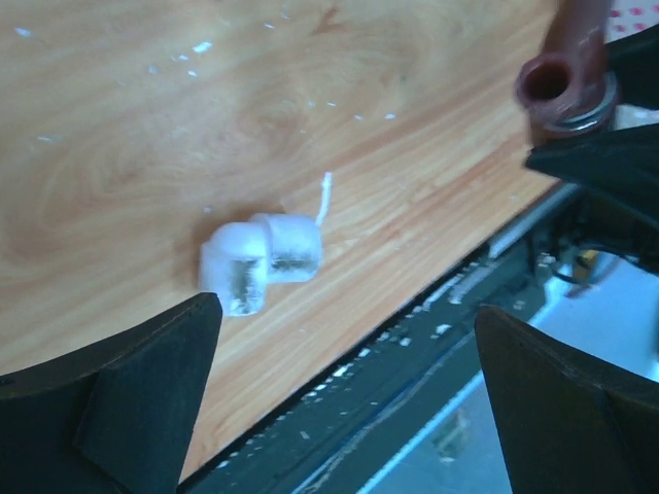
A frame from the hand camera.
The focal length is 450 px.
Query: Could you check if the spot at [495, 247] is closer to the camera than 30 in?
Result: yes
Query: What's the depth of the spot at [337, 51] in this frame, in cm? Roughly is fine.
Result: 26 cm
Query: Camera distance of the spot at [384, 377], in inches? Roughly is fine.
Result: 14 in
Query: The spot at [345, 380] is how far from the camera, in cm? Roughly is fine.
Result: 32 cm
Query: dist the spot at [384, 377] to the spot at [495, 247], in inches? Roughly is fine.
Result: 6 in
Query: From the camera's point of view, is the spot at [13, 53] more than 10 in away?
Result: no
